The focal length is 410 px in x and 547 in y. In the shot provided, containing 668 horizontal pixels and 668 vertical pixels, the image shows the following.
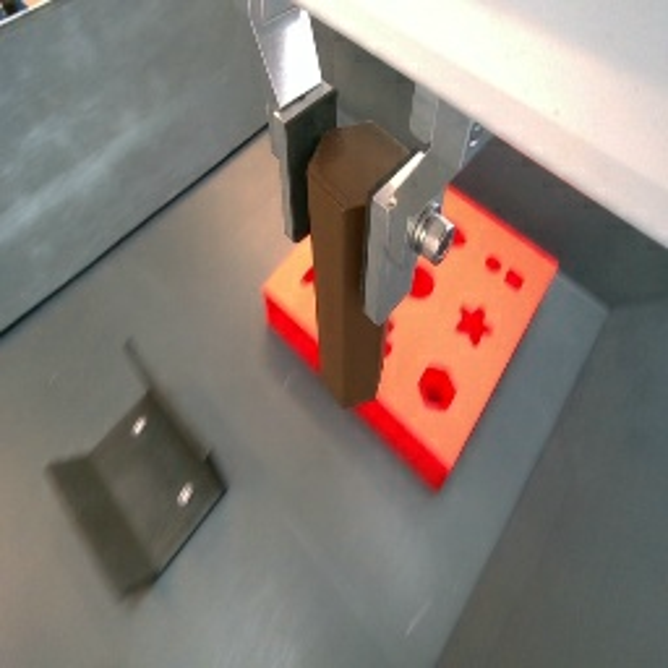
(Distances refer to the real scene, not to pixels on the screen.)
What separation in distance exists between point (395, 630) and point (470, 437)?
15.8cm

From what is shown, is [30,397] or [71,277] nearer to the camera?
[30,397]

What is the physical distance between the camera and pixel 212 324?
46.6 cm

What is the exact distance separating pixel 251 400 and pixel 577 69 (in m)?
0.393

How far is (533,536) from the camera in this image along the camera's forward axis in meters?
0.348

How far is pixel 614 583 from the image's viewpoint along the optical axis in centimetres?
28.5

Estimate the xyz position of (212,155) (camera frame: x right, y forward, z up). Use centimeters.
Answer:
(-16.0, 57.2, 18.9)

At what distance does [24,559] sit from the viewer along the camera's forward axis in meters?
0.360

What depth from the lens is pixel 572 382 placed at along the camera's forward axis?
1.444 ft

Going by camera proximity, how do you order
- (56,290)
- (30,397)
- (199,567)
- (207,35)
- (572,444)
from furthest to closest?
(207,35)
(56,290)
(30,397)
(572,444)
(199,567)

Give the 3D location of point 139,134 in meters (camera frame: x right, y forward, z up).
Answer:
(-0.241, 0.522, 0.193)

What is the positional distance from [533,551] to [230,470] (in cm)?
27.5

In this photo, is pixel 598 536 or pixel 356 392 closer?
pixel 356 392

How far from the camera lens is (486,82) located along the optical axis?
0.070 metres

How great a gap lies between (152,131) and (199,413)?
299 millimetres

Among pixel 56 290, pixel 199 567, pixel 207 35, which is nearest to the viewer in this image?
pixel 199 567

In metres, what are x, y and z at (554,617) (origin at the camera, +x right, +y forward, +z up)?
(0.167, 0.294, -0.155)

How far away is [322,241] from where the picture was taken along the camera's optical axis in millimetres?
140

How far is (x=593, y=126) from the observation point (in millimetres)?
60

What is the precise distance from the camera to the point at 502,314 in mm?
415

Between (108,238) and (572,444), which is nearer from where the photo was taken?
(572,444)

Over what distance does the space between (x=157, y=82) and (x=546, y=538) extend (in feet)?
1.930

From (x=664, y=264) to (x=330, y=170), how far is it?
459 millimetres
